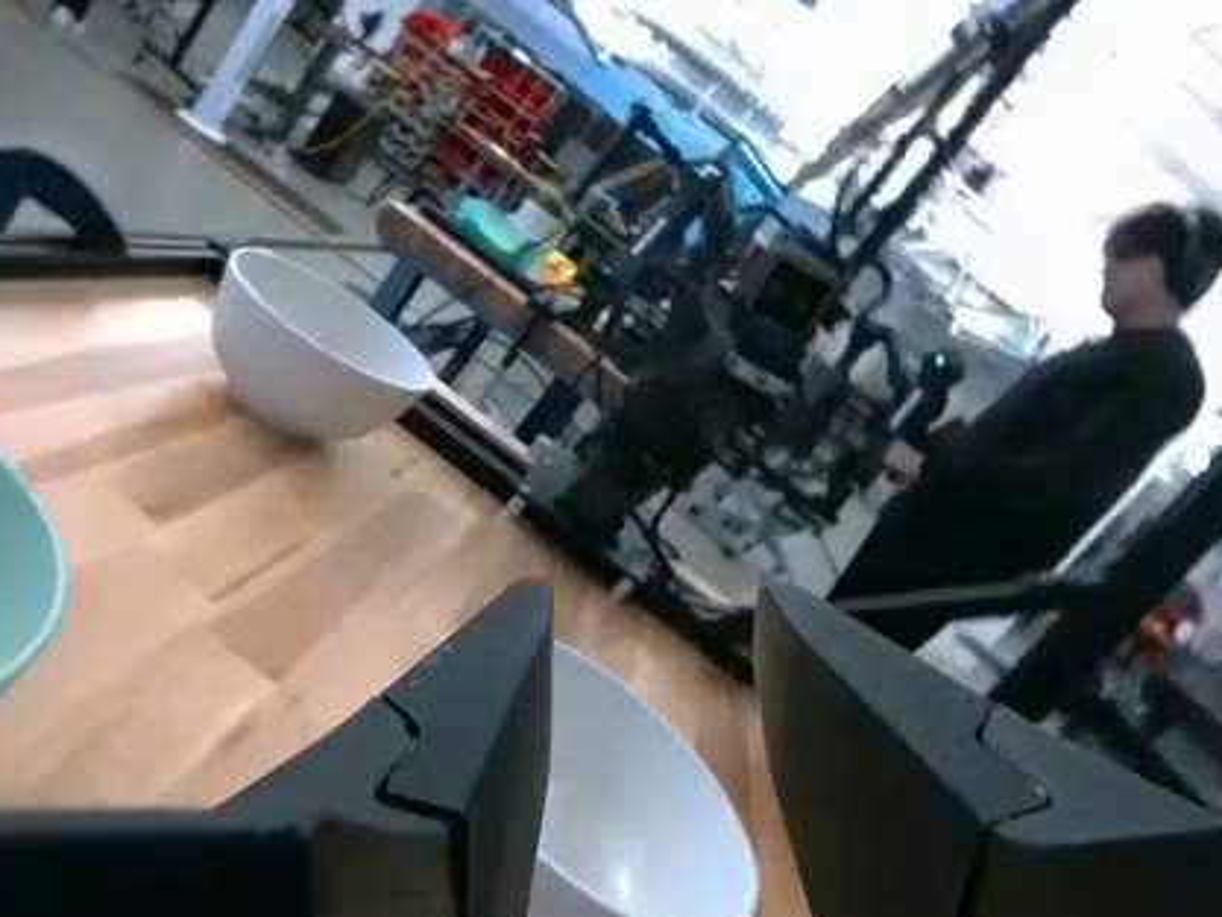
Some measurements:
[request] will need to grip the white bowl seen at [326, 370], how wide is it
[reply] 0.128m
